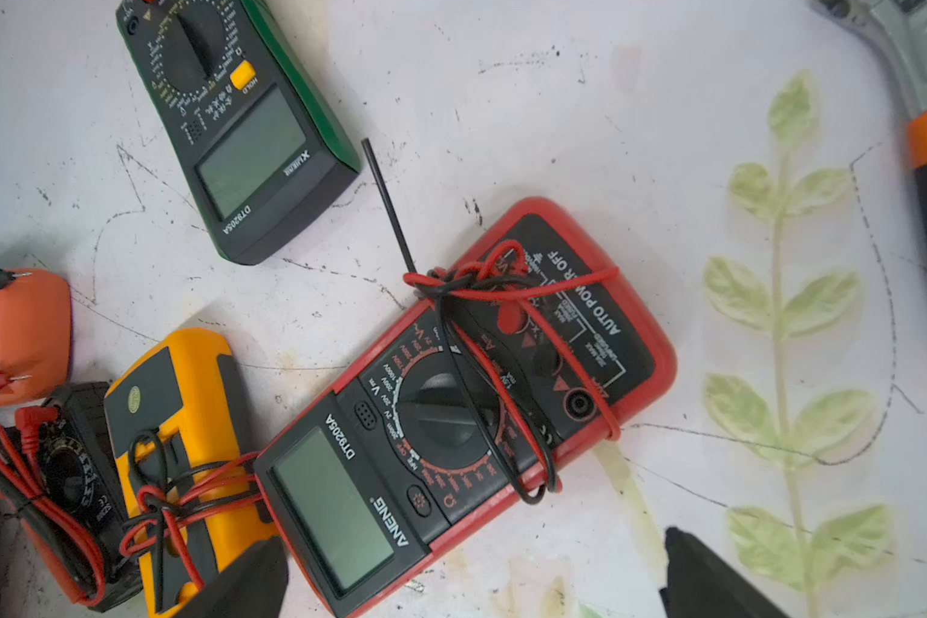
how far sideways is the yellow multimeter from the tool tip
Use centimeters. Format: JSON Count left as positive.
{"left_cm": 15}

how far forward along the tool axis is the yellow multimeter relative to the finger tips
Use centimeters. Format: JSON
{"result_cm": 10}

